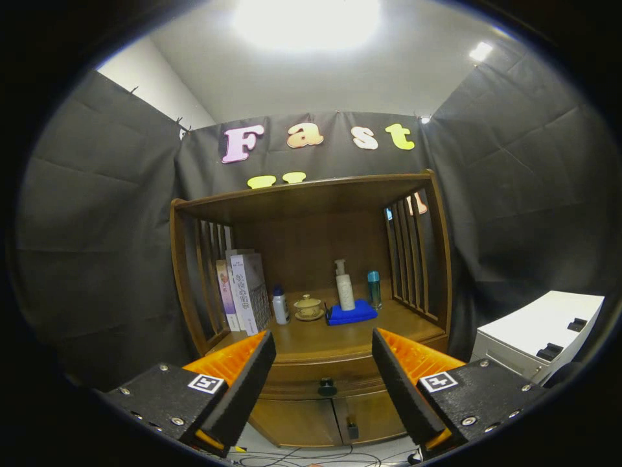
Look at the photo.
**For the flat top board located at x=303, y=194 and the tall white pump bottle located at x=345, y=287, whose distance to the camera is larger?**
the tall white pump bottle

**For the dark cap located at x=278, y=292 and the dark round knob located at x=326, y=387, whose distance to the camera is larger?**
the dark cap

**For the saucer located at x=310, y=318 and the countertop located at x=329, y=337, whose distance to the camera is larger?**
the saucer

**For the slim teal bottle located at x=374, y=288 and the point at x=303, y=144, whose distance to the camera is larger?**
the point at x=303, y=144

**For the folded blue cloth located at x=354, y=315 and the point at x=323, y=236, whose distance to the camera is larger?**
the point at x=323, y=236

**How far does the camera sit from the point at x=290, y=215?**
approx. 654 mm

